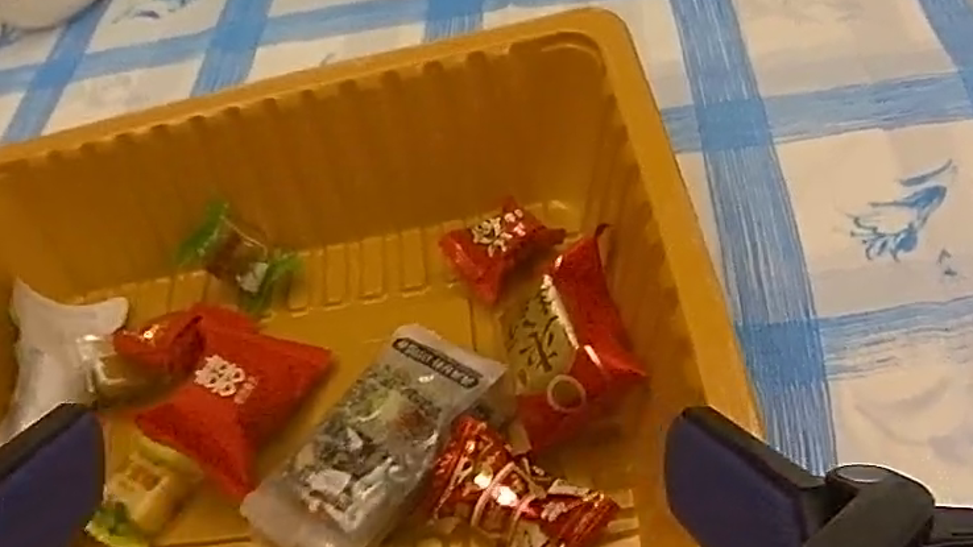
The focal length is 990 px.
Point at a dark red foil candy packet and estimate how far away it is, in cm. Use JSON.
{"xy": [508, 237], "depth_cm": 34.1}
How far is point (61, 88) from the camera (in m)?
0.532
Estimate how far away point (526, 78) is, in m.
0.347
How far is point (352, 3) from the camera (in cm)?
51.3
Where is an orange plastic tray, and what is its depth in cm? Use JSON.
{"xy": [355, 160], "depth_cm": 36.6}
